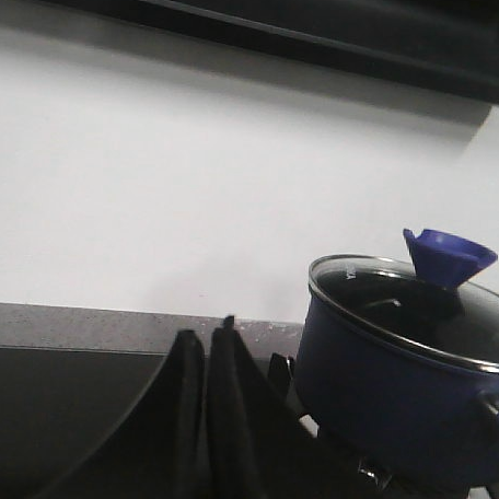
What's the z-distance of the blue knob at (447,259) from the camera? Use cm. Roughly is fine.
About 34 centimetres.
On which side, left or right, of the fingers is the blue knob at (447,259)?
Right.
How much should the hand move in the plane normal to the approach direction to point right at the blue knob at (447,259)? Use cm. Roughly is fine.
Right 15 centimetres, down 7 centimetres.
